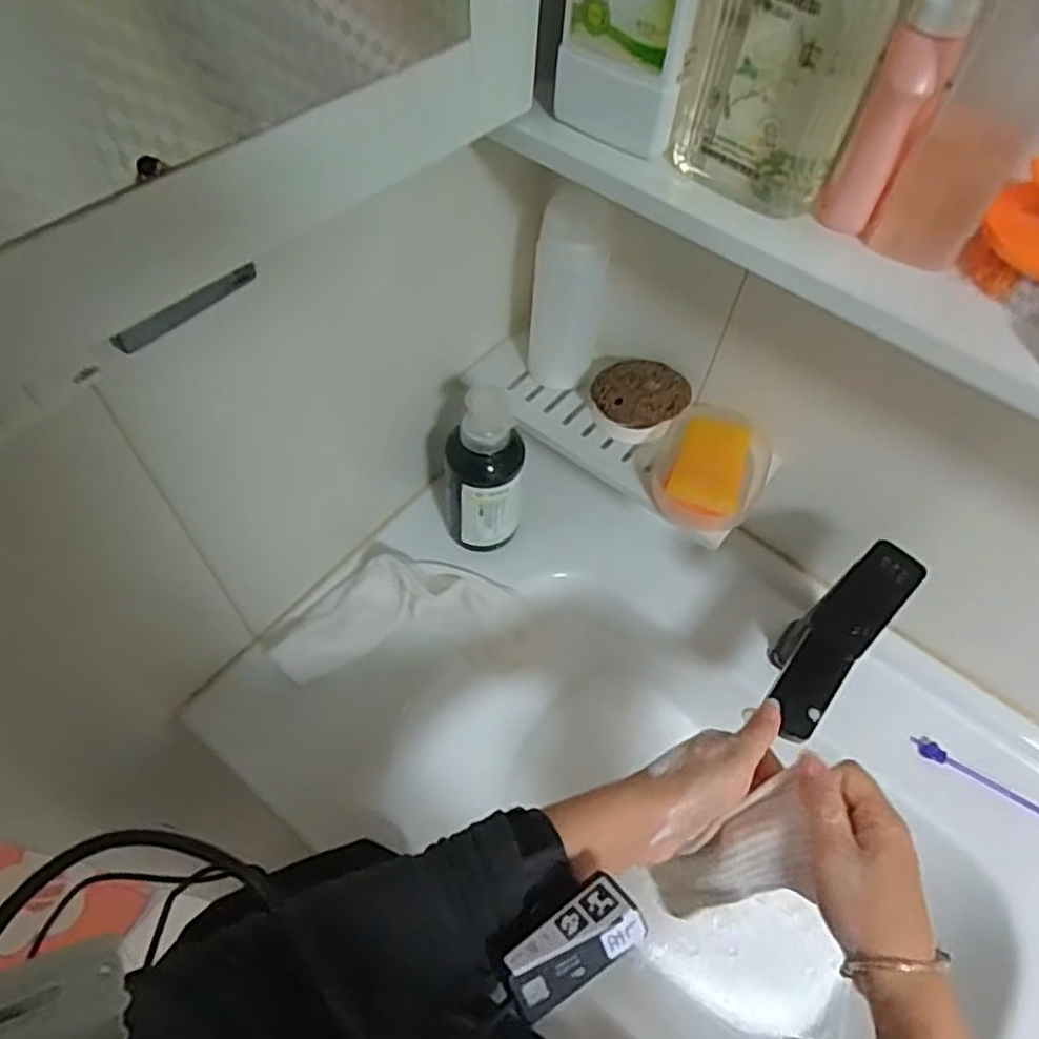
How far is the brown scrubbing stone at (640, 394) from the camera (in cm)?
62.1
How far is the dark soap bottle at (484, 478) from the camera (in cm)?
64.2
